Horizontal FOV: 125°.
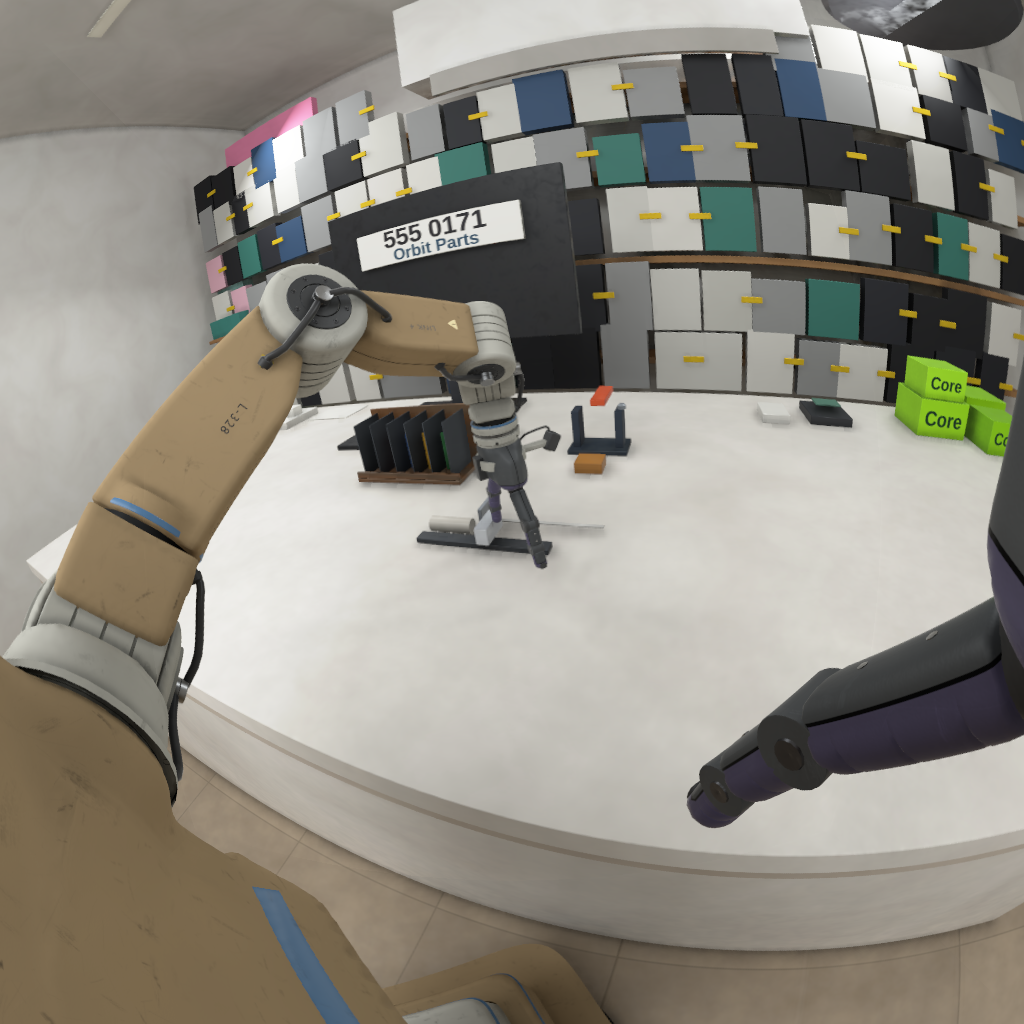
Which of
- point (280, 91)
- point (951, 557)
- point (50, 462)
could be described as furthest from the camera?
point (280, 91)

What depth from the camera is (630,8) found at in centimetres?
105.7

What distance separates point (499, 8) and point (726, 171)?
124.7 centimetres

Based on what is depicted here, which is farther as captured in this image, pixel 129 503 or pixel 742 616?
pixel 742 616

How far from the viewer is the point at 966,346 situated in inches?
49.77

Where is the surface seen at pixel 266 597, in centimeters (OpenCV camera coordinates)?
(-41.6, 14.5, 71.2)

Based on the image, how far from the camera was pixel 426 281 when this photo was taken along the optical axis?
1.36m

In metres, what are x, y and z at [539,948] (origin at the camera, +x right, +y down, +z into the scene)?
(0.052, 0.829, 0.617)

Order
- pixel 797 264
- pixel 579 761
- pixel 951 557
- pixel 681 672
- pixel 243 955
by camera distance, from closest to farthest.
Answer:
pixel 243 955 < pixel 579 761 < pixel 681 672 < pixel 951 557 < pixel 797 264

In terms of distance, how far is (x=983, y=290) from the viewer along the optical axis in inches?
44.98

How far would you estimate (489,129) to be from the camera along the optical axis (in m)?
1.57

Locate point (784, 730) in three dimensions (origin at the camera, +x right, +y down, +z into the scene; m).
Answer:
(0.048, 0.038, 0.067)

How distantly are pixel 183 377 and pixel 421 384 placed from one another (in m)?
1.78

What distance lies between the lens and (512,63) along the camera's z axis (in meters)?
1.32

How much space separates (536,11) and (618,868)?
2.67 m

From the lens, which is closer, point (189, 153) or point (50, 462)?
point (50, 462)

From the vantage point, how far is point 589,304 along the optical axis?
1852mm

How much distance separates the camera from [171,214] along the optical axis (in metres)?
2.13

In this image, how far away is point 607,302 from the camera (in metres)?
2.07

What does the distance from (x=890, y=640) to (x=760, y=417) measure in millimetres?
871

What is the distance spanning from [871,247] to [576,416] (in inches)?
61.76

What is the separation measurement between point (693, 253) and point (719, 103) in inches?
28.76

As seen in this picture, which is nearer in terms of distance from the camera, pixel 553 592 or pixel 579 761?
pixel 579 761
